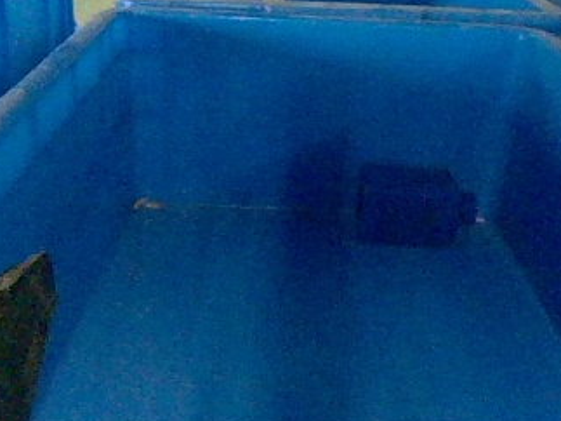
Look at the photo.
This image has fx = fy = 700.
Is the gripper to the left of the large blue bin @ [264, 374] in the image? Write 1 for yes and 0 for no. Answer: 0
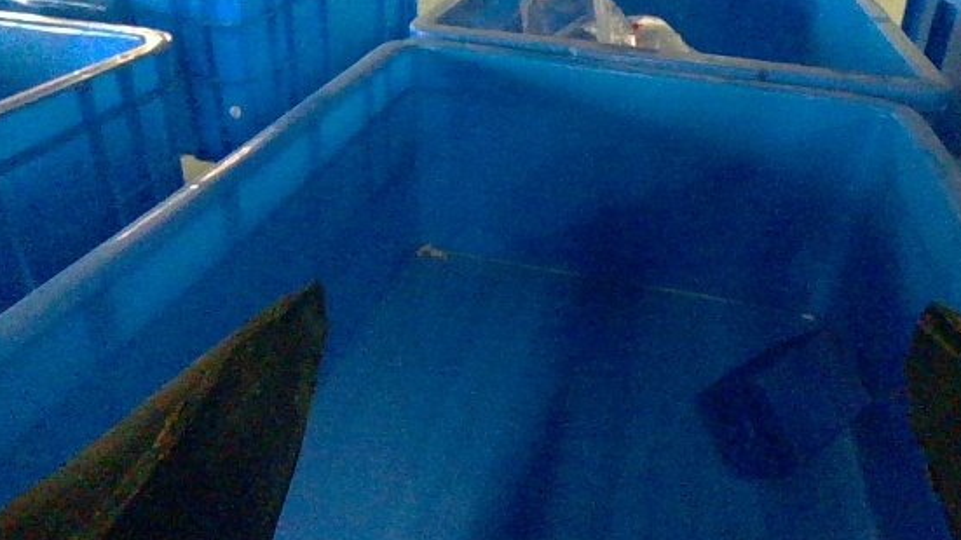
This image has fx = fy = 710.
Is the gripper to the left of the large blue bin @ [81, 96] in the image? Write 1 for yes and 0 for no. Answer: 0
